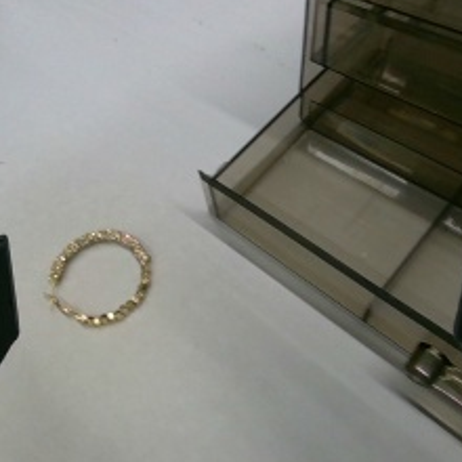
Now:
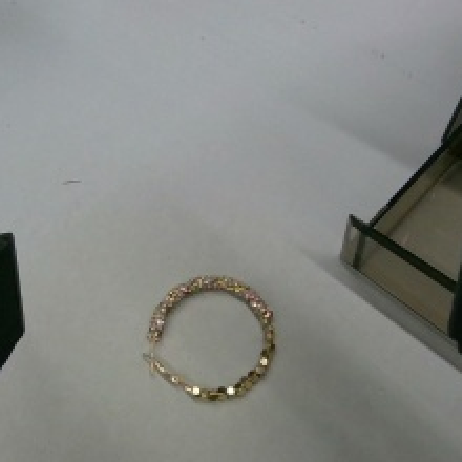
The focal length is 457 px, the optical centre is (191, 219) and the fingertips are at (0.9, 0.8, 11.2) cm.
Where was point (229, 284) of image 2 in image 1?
[117, 236]
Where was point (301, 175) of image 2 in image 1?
[185, 148]
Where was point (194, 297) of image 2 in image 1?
[89, 248]
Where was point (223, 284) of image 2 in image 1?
[112, 236]
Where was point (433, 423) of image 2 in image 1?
[266, 330]
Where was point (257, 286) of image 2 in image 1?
[140, 237]
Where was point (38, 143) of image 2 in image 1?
out of view
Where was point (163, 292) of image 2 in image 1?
[63, 246]
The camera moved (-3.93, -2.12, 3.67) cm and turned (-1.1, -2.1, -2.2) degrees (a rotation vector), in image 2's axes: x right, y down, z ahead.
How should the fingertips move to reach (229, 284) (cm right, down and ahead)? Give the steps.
Same point in image 1: (117, 236)
Lens distortion: small
Corrected for the turn = (117, 236) rotated by (1.1, 2.1, 2.2) degrees = (134, 225)
Shift in x = 134 - 229 = -95 px
Pixels from centre = 134 - 191 = -57 px
Depth = (focal length * move right - pixels from centre * move ahead) / shift = (457 * (-3.93) - (-57) * 3.67) / (-95) = (-1796.01 - (-209.19)) / (-95) = -1586.82 / (-95) = 16.7 cm
Right of the camera = (x - centre x) * depth / focal length = (229 - 191) * 16.7 / 457 = 1.4 cm
Down from the camera = (y - centre y) * depth / focal length = (284 - 219) * 16.7 / 457 = 2.4 cm
From the fingertips = (right, down, depth) - fingertips = (1.4, 2.4, 16.7) - (0.9, 0.8, 11.2) = (0.5, 1.6, 5.5) cm
Would the fingertips close on that exact spot? no
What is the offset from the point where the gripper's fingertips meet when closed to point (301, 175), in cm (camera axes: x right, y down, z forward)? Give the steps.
Same point in image 1: (185, 148)
Lens distortion: small
Corrected for the turn = (185, 148) rotated by (1.1, 2.1, 2.2) degrees = (205, 139)
Shift in x = 205 - 301 = -96 px
Pixels from centre = 205 - 191 = 14 px
Depth = (focal length * move right - pixels from centre * move ahead) / shift = (457 * (-3.93) - 14 * 3.67) / (-96) = (-1796.01 - 51.38) / (-96) = -1847.39 / (-96) = 19.2 cm
Right of the camera = (x - centre x) * depth / focal length = (301 - 191) * 19.2 / 457 = 4.6 cm
Down from the camera = (y - centre y) * depth / focal length = (175 - 219) * 19.2 / 457 = -1.8 cm
From the fingertips = (right, down, depth) - fingertips = (4.6, -1.8, 19.2) - (0.9, 0.8, 11.2) = (3.7, -2.6, 8.0) cm
Would the fingertips close on that exact spot? no
